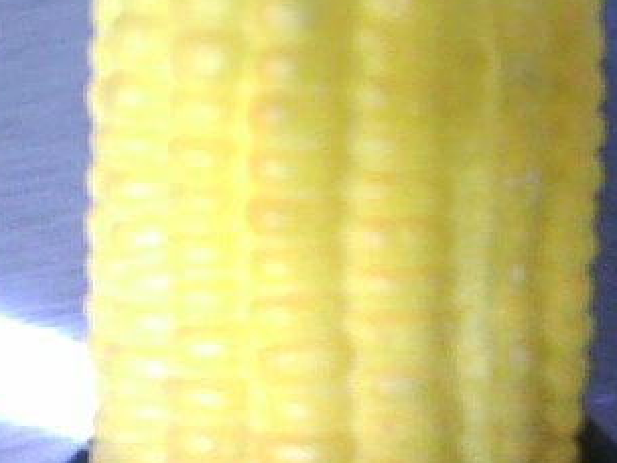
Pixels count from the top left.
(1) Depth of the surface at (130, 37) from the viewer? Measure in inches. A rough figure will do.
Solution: 3 inches
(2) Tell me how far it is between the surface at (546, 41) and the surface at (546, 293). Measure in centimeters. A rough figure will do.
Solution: 2 centimeters
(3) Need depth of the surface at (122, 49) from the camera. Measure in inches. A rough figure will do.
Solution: 3 inches
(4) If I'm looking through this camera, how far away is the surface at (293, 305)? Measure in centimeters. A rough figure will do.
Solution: 8 centimeters
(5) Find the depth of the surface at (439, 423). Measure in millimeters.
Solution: 83 millimeters
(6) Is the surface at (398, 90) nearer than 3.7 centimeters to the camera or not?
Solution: no
